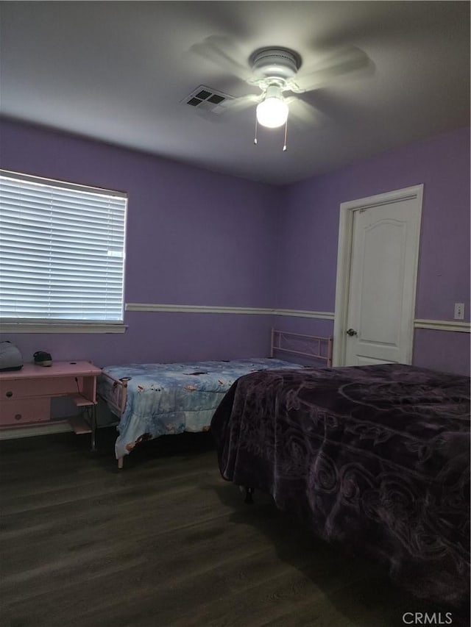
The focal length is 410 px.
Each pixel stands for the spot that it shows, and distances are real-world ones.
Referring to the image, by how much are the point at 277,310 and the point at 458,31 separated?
3.10 metres

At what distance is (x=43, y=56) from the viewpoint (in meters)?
2.23

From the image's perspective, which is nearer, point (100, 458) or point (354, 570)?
point (354, 570)

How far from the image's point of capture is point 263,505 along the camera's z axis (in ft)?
7.86

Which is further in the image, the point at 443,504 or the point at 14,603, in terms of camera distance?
the point at 14,603

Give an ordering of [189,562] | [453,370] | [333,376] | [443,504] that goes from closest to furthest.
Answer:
[443,504] → [189,562] → [333,376] → [453,370]

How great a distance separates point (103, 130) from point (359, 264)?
2.43m

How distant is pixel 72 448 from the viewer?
10.2ft

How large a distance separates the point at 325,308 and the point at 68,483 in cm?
265

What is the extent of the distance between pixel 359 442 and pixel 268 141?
258 centimetres

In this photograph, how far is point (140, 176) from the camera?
3.76 m

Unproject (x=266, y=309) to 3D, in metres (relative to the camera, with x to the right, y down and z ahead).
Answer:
(0.35, -0.05, 4.64)

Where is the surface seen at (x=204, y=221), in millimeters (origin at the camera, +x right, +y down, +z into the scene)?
(-308, -927, 4156)

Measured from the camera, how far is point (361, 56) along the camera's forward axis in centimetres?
211

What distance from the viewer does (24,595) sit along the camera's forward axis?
5.23ft

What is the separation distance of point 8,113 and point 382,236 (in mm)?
3045

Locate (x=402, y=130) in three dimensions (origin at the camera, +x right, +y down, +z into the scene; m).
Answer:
(1.21, -1.33, 2.99)

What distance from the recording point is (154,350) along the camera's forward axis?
391cm

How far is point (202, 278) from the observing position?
416 centimetres

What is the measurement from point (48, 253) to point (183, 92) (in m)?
1.72

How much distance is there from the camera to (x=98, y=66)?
7.53 feet

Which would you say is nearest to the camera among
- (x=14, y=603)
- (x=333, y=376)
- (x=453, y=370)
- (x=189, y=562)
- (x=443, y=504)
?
(x=443, y=504)
